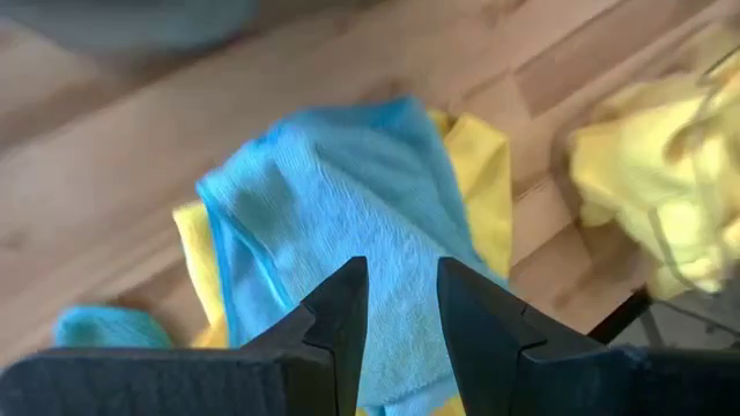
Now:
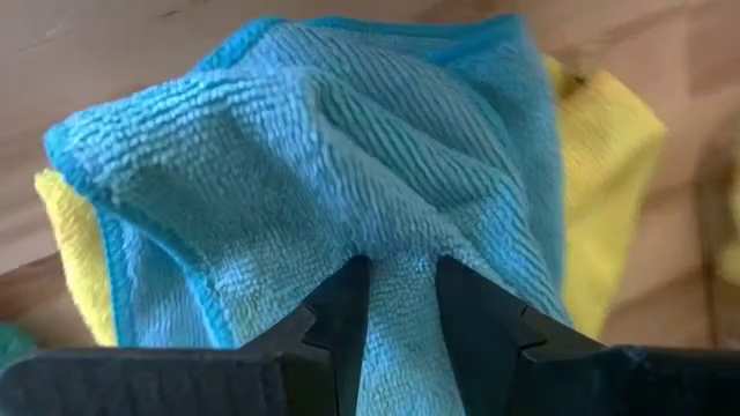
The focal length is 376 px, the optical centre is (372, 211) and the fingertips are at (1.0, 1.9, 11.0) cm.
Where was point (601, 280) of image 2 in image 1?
[503, 232]
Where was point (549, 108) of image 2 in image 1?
[438, 139]
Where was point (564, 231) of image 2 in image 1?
[464, 204]
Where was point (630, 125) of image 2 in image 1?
[485, 141]
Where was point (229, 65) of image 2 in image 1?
[273, 142]
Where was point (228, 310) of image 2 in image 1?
[283, 278]
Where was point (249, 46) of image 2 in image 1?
[279, 133]
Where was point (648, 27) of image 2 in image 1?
[489, 86]
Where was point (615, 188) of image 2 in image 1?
[489, 176]
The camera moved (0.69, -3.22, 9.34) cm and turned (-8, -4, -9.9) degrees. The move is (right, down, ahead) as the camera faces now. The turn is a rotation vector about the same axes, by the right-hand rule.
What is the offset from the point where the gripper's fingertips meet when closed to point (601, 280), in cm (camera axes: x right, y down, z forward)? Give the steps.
Match in image 1: (503, 232)
Lens distortion: small
Corrected for the turn = (503, 232) rotated by (8, 4, 9.9) degrees = (532, 205)
Parallax in y = 205 - 280 = -75 px
Pixels from centre = 205 - 211 = -6 px
Depth = (focal length × move down - pixels from centre × move ahead) / parallax = (376 × (-3.22) - (-6) × 9.34) / (-75) = (-1210.72 - (-56.04)) / (-75) = -1154.68 / (-75) = 15.4 cm
Right of the camera = (x - centre x) × depth / focal length = (601 - 372) × 15.4 / 376 = 9.4 cm
Down from the camera = (y - centre y) × depth / focal length = (280 - 211) × 15.4 / 376 = 2.8 cm
From the fingertips = (right, down, depth) - fingertips = (9.4, 2.8, 15.4) - (1.0, 1.9, 11.0) = (8.4, 0.9, 4.4) cm
Between the fingers? no
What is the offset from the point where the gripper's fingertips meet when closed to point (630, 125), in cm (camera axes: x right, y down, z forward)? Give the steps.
Match in image 1: (485, 141)
Lens distortion: small
Corrected for the turn = (485, 141) rotated by (8, 4, 9.9) degrees = (534, 107)
Parallax in x = 534 - 630 = -96 px
Pixels from centre = 534 - 372 = 162 px
Depth = (focal length × move right - pixels from centre × move ahead) / parallax = (376 × 0.69 - 162 × 9.34) / (-96) = (259.44 - 1513.08) / (-96) = -1253.64 / (-96) = 13.1 cm
Right of the camera = (x - centre x) × depth / focal length = (630 - 372) × 13.1 / 376 = 9.0 cm
Down from the camera = (y - centre y) × depth / focal length = (125 - 211) × 13.1 / 376 = -3.0 cm
From the fingertips = (right, down, depth) - fingertips = (9.0, -3.0, 13.1) - (1.0, 1.9, 11.0) = (8.0, -4.9, 2.1) cm
Between the fingers? no
